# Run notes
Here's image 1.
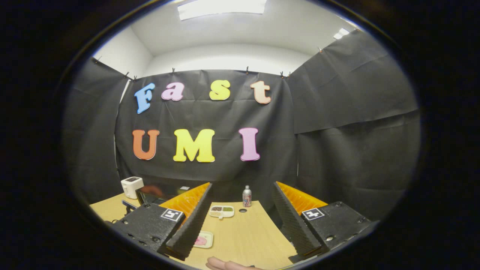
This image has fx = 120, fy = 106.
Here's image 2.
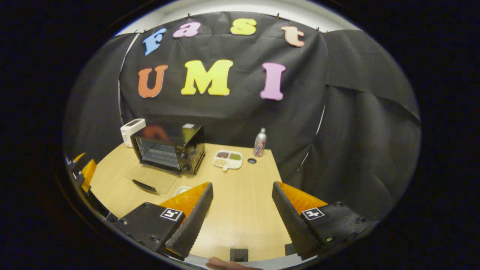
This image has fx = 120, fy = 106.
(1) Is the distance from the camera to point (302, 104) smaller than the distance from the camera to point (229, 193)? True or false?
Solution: false
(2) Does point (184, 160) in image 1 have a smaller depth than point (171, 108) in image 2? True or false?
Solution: false
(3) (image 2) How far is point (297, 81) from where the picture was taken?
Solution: 72.3 cm
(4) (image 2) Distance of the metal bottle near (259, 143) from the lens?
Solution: 75.1 cm
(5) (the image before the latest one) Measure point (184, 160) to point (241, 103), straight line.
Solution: 76.3 cm
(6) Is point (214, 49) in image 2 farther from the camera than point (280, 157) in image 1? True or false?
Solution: false
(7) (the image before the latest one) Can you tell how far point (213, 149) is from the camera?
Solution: 97.0 cm
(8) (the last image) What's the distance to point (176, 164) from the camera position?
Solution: 54.7 cm
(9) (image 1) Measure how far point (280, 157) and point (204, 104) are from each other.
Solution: 87.3 cm
